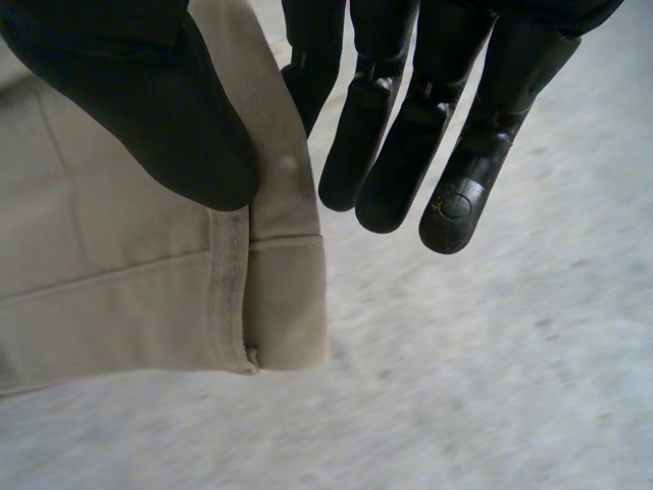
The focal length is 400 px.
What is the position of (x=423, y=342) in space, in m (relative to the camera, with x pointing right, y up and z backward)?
(0.139, -0.139, -0.554)

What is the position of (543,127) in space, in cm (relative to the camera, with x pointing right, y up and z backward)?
(40.8, 21.2, -73.8)

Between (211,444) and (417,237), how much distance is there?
1.287 feet

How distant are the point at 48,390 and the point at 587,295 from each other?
755 millimetres

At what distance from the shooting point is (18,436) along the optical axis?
0.430m

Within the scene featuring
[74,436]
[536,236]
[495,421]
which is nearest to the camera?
[74,436]

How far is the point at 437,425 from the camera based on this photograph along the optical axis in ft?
1.699

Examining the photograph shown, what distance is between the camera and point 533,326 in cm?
59.4

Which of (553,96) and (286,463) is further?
(553,96)

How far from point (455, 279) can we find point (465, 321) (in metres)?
0.062

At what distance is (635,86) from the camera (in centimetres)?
83.0

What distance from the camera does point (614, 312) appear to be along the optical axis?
629mm

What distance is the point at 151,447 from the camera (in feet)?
1.475

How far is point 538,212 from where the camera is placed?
669 mm

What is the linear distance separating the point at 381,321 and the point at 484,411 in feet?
0.598

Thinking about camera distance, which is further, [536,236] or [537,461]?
[536,236]

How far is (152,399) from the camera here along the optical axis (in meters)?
0.466

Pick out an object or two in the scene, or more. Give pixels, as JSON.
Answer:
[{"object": "shorts", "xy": [132, 287]}]
